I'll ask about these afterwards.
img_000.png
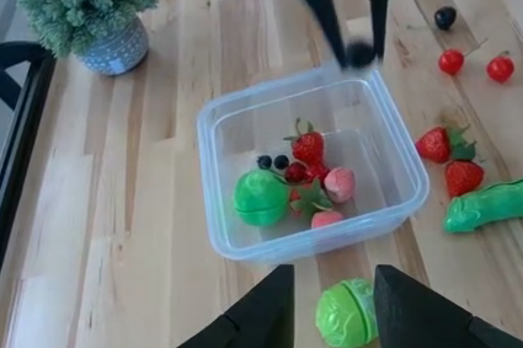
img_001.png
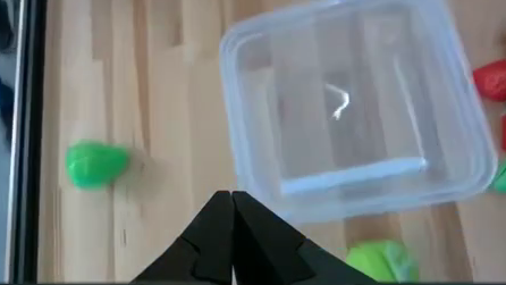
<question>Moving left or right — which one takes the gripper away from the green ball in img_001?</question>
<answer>right</answer>
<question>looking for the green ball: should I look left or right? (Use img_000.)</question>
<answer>right</answer>
